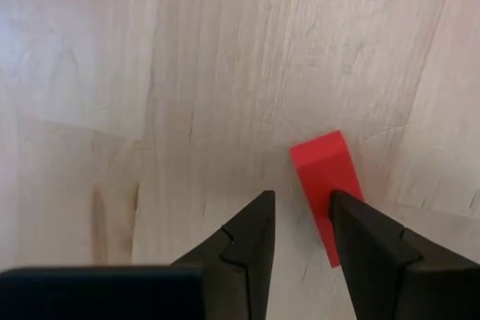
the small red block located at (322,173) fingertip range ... 1.4 cm
